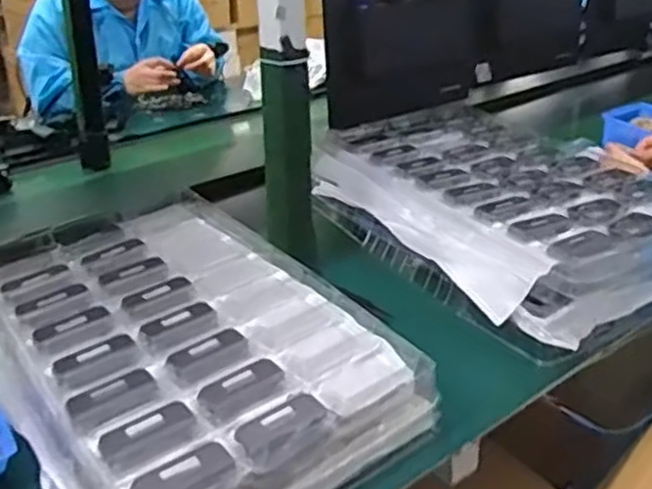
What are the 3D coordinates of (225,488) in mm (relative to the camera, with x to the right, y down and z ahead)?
(-77, 184, 591)

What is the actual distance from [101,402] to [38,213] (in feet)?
2.283

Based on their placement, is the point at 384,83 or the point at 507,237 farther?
the point at 384,83

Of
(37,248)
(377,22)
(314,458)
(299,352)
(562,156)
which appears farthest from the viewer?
(377,22)

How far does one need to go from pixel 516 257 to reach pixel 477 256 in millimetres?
47

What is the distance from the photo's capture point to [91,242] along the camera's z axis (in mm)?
909

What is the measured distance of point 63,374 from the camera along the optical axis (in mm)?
692

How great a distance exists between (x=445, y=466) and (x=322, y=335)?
0.613 ft

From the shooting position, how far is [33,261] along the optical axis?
0.884 metres

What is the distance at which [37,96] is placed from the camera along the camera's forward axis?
1.646 meters

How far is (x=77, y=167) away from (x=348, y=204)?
0.596 m

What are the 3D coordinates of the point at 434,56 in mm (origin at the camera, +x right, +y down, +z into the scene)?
(214, -370, 1373)

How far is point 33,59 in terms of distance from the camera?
1.657 meters

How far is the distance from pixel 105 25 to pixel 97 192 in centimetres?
56.5

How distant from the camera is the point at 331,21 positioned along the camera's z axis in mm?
1202

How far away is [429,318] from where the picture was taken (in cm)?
86.4

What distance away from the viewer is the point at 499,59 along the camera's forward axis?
1.533 m

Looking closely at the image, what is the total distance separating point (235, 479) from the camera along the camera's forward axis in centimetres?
59.4

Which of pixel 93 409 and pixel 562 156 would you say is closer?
pixel 93 409

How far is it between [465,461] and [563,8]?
120.2cm

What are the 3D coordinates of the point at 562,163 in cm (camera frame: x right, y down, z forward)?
(33.9, -11.7, 102.1)

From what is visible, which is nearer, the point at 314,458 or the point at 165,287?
the point at 314,458

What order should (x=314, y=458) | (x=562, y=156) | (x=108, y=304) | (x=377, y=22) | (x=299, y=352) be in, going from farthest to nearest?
1. (x=377, y=22)
2. (x=562, y=156)
3. (x=108, y=304)
4. (x=299, y=352)
5. (x=314, y=458)
